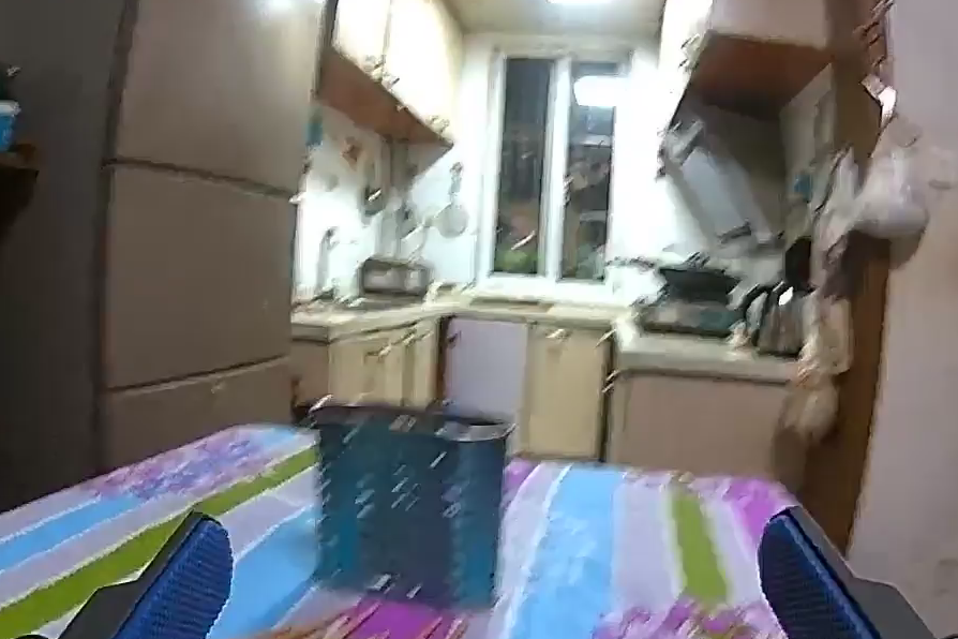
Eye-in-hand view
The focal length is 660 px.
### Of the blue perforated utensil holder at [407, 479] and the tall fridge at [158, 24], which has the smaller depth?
the blue perforated utensil holder

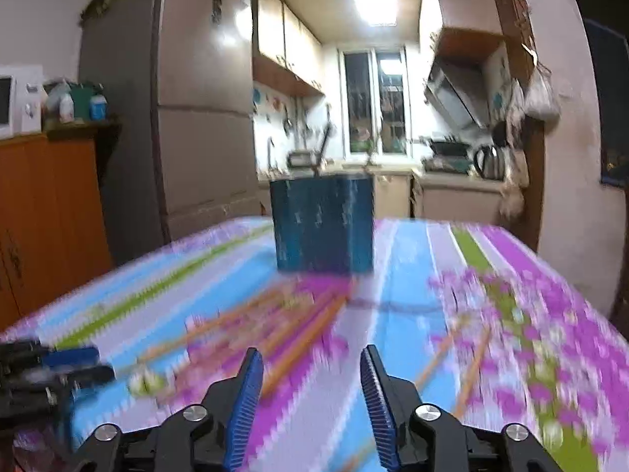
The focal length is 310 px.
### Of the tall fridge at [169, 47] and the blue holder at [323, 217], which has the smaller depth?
the blue holder

